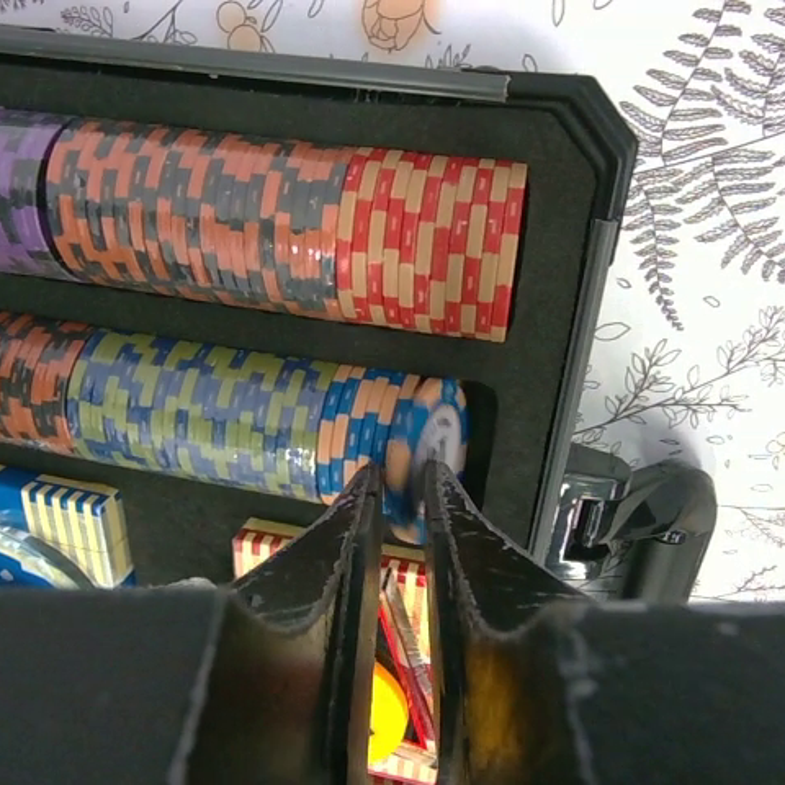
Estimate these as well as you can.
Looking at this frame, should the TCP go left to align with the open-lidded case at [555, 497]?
no
